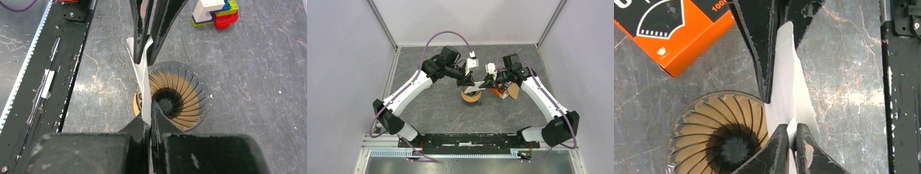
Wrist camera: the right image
Query: From the camera, how far is the dripper at pixel 717,144?
Result: 31.4cm
Query: From the camera, how far is the filter at pixel 790,90?
Result: 15.0cm
Query: From the camera, how far is the spot at pixel 779,7?
Result: 13.5cm
Query: From the camera, how far is the spot at pixel 879,123?
Result: 42.1cm
Query: From the camera, how far is the spot at pixel 616,66?
Result: 43.8cm
Query: From the camera, how far is the spot at pixel 615,18?
Result: 39.4cm
Query: How much distance lies between the spot at pixel 797,83 and the filter at pixel 790,90, point to point?
Result: 0.7cm
